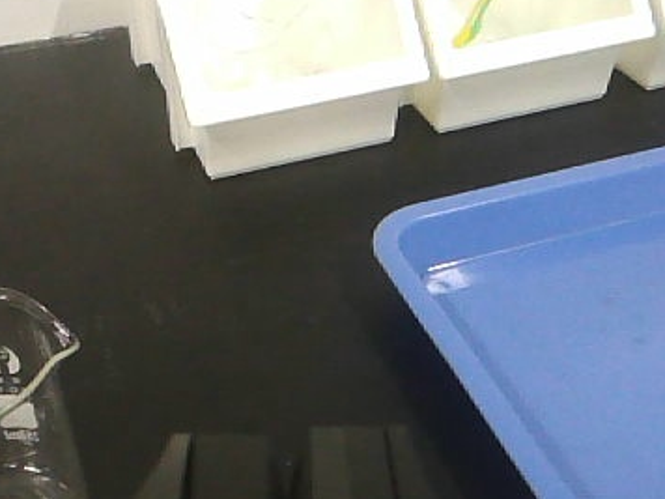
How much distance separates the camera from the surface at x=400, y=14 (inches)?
23
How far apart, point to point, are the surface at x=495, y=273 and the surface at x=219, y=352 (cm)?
16
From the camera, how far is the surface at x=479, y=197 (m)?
0.51
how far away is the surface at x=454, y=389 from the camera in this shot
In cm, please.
44
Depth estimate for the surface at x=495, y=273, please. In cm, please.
51
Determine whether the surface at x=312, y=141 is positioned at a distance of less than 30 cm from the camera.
Nope.
